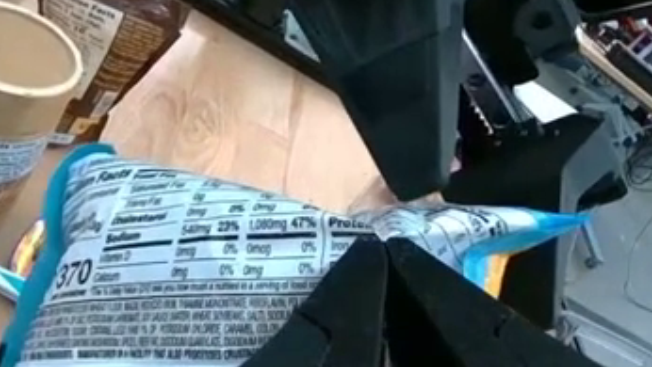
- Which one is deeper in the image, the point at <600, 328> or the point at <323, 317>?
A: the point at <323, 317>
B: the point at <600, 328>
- B
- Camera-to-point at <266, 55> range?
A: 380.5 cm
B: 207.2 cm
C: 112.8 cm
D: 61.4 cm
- D
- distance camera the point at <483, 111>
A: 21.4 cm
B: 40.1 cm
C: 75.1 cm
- A
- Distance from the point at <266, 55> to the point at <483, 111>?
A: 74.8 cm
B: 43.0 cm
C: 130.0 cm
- B
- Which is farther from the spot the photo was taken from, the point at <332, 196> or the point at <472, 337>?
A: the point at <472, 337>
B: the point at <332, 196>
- B
